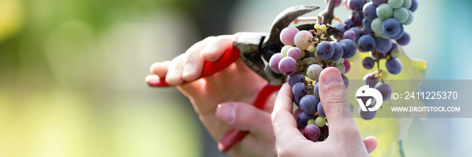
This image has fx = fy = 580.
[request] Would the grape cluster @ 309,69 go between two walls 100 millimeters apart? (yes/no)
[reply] yes
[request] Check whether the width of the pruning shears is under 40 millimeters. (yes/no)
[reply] no
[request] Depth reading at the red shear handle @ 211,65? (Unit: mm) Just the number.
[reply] 566
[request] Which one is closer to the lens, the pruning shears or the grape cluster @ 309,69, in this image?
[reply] grape cluster
